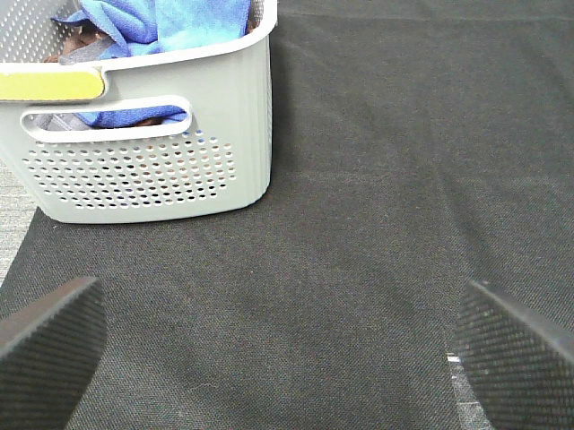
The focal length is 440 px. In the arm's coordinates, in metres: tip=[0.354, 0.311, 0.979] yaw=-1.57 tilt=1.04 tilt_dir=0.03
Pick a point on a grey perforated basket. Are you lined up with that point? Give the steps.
Grey perforated basket: at (153, 171)
Spot straight below the gripper: below the picture
Gap right in the picture: about -0.118 m
Gap up in the picture: about 0.204 m
Picture right, in the arm's axes = (cos(yaw), sin(yaw)) = (cos(-1.57), sin(-1.57)) = (0.001, -1.000)
Picture up, in the arm's axes = (-sin(yaw), cos(yaw)) = (1.000, 0.001)
Move = gap right * picture right + gap up * picture up = -0.118 * (0.001, -1.000) + 0.204 * (1.000, 0.001) = (0.204, 0.118) m
Target = tip + move = (0.354, 0.311) + (0.204, 0.118) = (0.558, 0.429) m
Length of the move = sqrt(0.204^2 + 0.118^2) = 0.236 m
Lined up (within 0.02 m)? 0.236 >= 0.02, so no
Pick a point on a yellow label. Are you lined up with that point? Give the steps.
Yellow label: at (49, 85)
Spot straight below the gripper: below the picture
Gap right in the picture: about -0.157 m
Gap up in the picture: about 0.189 m
Picture right, in the arm's axes = (cos(yaw), sin(yaw)) = (cos(-1.57), sin(-1.57)) = (0.001, -1.000)
Picture up, in the arm's axes = (-sin(yaw), cos(yaw)) = (1.000, 0.001)
Move = gap right * picture right + gap up * picture up = -0.157 * (0.001, -1.000) + 0.189 * (1.000, 0.001) = (0.189, 0.157) m
Target = tip + move = (0.354, 0.311) + (0.189, 0.157) = (0.543, 0.468) m
Length of the move = sqrt(0.189^2 + 0.157^2) = 0.246 m
Lined up (within 0.02 m)? 0.246 >= 0.02, so no
